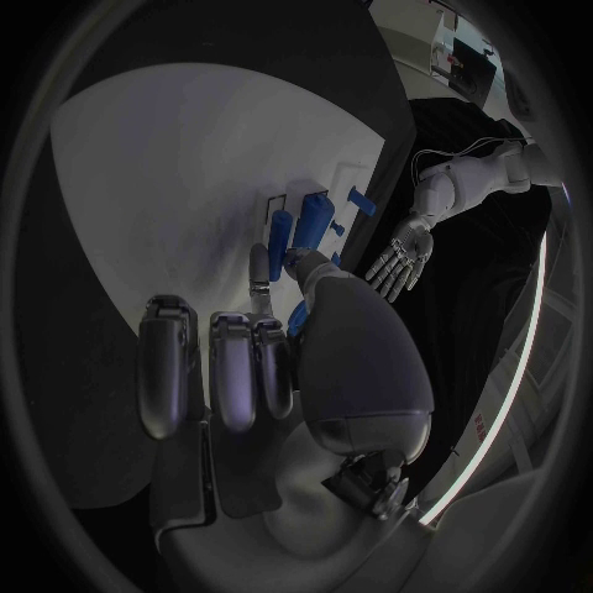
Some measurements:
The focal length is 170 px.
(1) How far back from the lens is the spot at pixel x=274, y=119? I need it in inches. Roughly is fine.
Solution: I'd say 3 in.
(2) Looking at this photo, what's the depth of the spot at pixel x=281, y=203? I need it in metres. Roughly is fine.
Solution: It's 0.12 m away.
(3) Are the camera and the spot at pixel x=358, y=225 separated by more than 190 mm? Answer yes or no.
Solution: yes
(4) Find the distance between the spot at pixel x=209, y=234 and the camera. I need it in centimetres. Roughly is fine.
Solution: The spot at pixel x=209, y=234 sits about 10 cm away.
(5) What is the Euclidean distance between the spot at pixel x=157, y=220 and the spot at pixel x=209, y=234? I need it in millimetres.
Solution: 37 mm or so.
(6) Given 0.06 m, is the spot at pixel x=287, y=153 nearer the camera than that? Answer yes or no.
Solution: no
